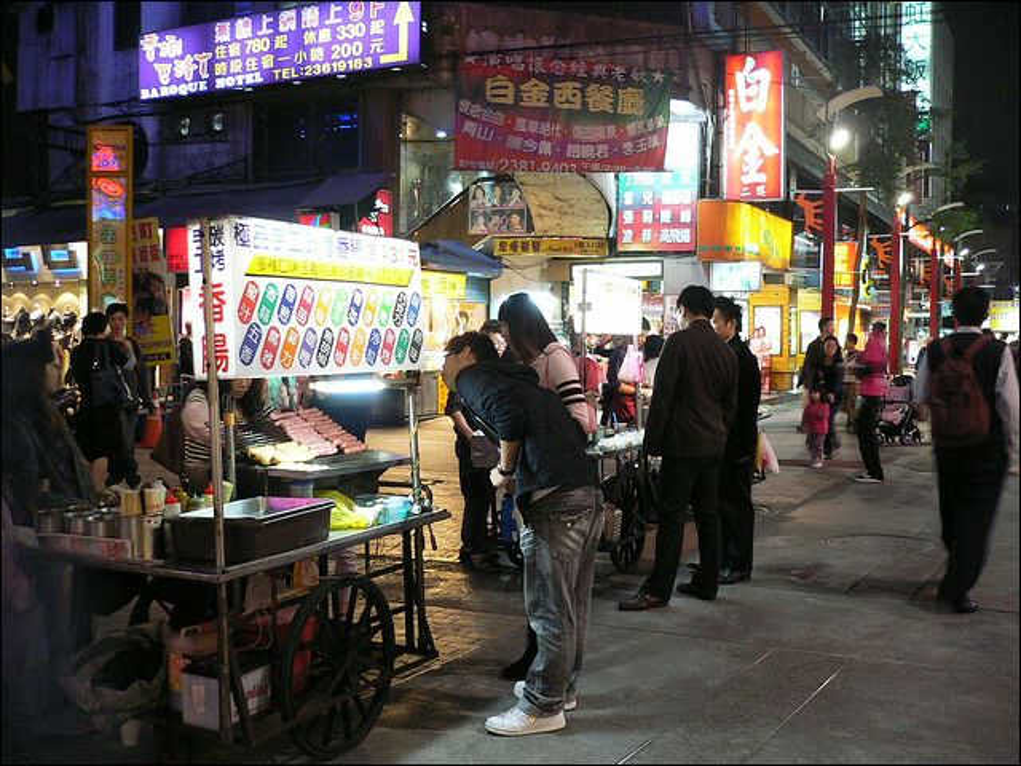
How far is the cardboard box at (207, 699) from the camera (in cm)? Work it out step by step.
Opposite edges: (180, 703), (270, 695)
True span ≈ 37.6 cm
Apparent span = √((270 - 180)² + (703 - 695)²) = 90 px
Focal length ≈ 1040 px
Depth = focal length × true span / apparent span = 1040 × 37.6 / 90 = 434.5 cm
